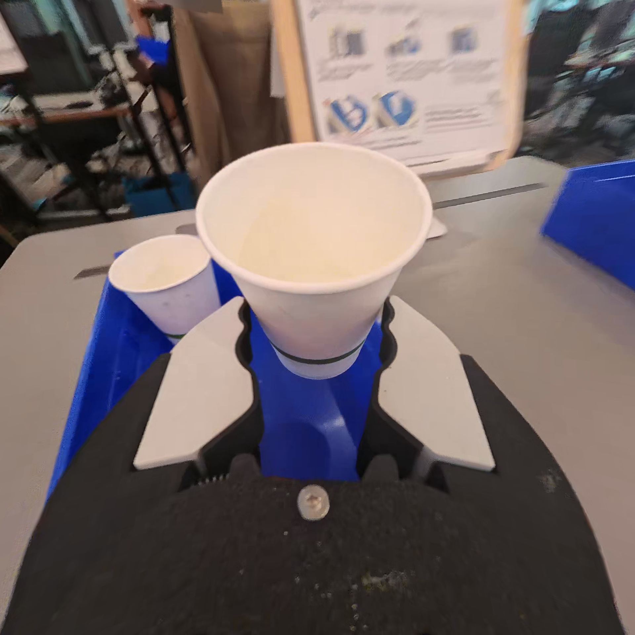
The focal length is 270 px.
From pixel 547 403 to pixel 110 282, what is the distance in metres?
0.440

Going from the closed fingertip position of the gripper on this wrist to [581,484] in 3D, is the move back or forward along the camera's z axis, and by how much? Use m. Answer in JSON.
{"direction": "forward", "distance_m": 0.078}

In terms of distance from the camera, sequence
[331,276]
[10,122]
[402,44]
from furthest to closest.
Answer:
[10,122]
[402,44]
[331,276]

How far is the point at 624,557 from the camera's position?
0.626 ft

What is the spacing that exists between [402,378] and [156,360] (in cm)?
7.8

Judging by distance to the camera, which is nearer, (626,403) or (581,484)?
(581,484)

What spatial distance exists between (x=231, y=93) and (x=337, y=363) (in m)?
1.639

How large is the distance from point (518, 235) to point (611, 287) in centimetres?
15.4

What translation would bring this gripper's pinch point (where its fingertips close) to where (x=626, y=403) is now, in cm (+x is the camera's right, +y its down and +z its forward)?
(31.1, 9.6, 12.4)

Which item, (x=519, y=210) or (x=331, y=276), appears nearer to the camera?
(x=331, y=276)

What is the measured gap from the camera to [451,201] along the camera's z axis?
1.885ft

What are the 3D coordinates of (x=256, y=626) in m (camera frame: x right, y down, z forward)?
(-0.008, 0.042, 0.036)

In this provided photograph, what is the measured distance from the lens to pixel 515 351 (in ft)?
1.024

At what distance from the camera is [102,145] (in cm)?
197.2

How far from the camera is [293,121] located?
0.302 m

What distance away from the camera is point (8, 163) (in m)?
2.806

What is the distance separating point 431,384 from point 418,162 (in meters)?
0.369

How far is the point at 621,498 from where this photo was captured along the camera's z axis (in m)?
0.214

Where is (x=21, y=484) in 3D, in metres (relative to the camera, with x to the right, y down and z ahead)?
(-0.253, 0.142, 0.228)

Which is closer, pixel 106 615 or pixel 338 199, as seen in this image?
pixel 106 615

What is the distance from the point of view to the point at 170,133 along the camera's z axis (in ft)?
6.601

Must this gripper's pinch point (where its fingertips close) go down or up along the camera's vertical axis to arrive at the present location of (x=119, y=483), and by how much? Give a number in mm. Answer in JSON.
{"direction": "down", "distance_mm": 44}

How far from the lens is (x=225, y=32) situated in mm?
1128

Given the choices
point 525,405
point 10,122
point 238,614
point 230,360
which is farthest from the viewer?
point 10,122

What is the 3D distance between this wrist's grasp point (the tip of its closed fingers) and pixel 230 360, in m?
0.068

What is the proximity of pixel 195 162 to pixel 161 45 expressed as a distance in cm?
141.2

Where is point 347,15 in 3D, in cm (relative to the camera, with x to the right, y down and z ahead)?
(3.3, -32.8, 28.9)
